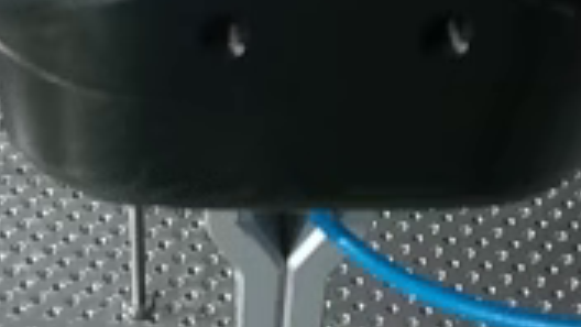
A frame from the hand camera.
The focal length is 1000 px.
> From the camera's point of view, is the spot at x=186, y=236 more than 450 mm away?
yes
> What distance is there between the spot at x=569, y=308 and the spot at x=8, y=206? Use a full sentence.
Between the spot at x=569, y=308 and the spot at x=8, y=206, the distance is 353 mm.
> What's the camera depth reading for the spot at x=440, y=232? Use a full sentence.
In this image, the depth of the spot at x=440, y=232 is roughly 652 mm.
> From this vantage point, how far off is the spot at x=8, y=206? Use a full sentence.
The range from the camera to the spot at x=8, y=206 is 633 mm.
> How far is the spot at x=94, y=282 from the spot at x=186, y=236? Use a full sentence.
Taking depth into account, the spot at x=94, y=282 and the spot at x=186, y=236 are 69 mm apart.
